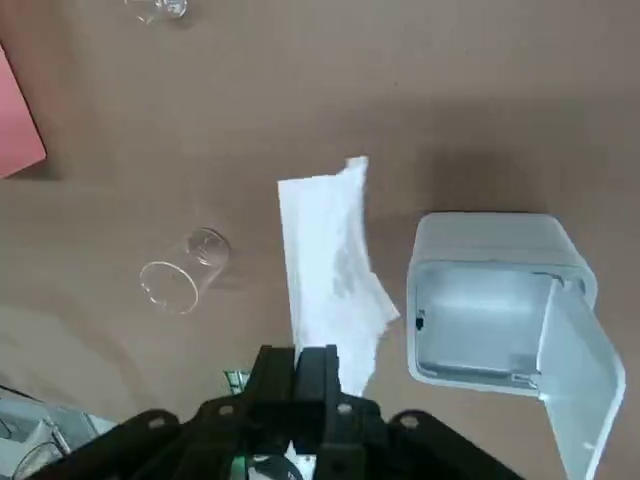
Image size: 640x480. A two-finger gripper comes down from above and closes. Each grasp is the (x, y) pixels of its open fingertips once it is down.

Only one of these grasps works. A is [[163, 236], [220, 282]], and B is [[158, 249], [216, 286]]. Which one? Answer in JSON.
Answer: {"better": "B", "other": "slips"}

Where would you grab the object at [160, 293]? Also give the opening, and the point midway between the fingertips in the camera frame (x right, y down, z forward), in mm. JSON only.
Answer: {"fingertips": [[157, 248], [208, 296]], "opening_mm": 90, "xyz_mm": [-182, 38, 503]}

